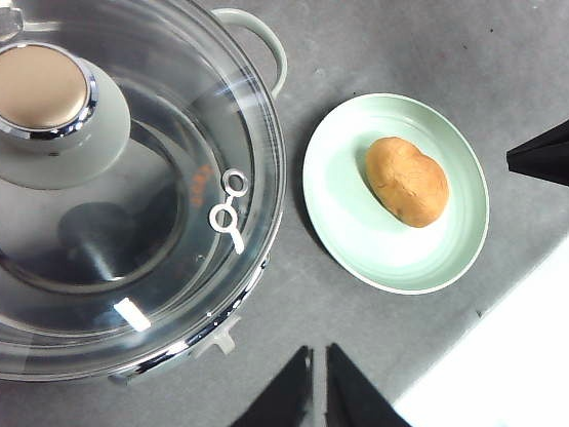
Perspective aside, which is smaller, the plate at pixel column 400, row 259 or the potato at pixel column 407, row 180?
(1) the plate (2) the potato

2

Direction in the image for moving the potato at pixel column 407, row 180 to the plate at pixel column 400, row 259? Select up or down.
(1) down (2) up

1

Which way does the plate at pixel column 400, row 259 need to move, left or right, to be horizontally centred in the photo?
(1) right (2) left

2

